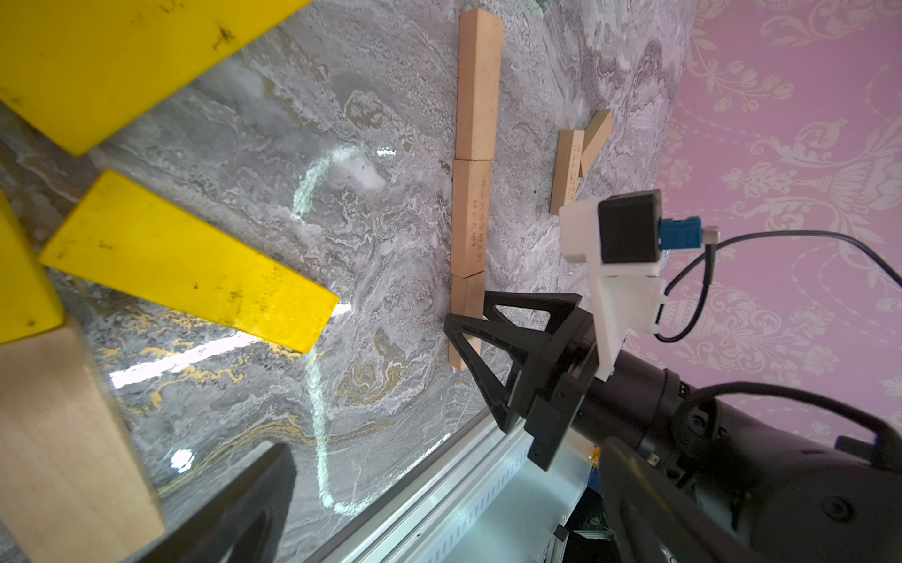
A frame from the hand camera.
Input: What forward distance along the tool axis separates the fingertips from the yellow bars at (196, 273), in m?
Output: Around 0.038 m to go.
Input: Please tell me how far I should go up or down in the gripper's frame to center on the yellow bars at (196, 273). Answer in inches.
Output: Shift 1.5 in up.
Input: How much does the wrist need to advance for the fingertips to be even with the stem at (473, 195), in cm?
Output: Around 14.8 cm to go.
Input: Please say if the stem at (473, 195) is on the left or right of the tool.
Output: Right, I think.
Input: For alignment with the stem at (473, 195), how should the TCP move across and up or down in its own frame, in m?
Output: The gripper should go 0.017 m to the right and 0.038 m up.
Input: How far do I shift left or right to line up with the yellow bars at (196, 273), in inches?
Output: Around 3.5 in to the left.
